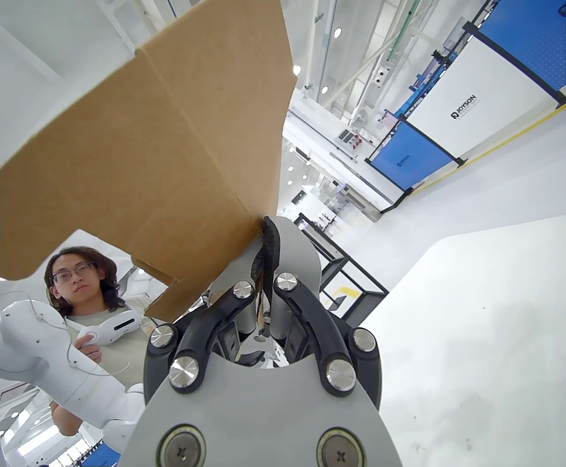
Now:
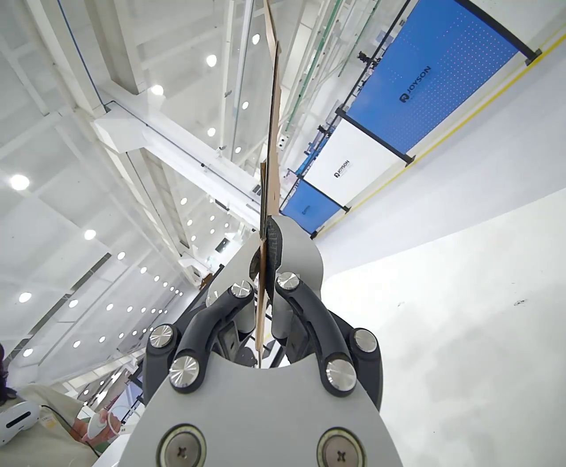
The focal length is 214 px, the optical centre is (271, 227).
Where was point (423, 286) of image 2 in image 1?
out of view
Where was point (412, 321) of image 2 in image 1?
out of view
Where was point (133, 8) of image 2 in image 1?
out of view
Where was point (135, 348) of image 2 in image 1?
hidden
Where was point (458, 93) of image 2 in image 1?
out of view
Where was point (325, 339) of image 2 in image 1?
on the gripper
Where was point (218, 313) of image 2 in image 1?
on the gripper
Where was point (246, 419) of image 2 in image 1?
on the gripper
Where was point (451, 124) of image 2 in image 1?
out of view
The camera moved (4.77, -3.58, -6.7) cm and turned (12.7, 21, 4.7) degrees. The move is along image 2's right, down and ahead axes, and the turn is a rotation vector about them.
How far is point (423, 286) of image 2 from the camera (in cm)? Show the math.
Same point in image 1: out of view, so can't triangulate
Depth ≈ 32.9 cm
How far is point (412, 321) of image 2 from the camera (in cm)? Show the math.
Same point in image 1: out of view, so can't triangulate
Depth ≈ 30.8 cm
